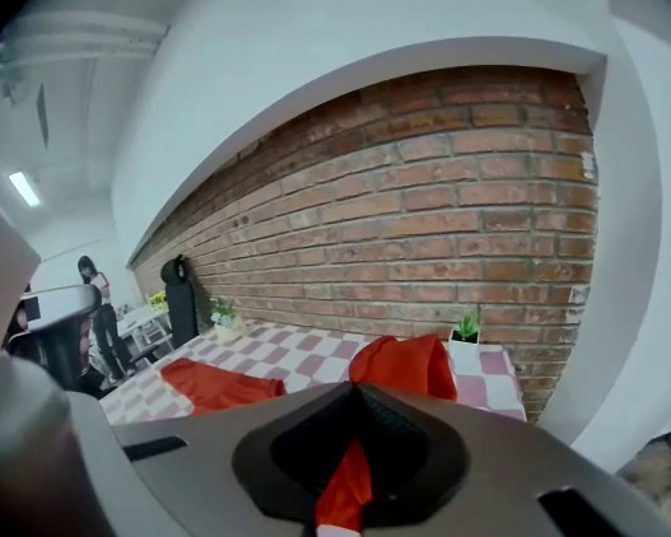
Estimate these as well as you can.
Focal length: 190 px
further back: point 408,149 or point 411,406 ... Point 408,149
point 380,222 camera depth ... 473 mm
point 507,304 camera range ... 356 mm
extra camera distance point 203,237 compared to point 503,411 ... 715 mm
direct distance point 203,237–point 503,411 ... 1300 mm
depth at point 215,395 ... 406 mm
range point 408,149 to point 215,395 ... 770 mm
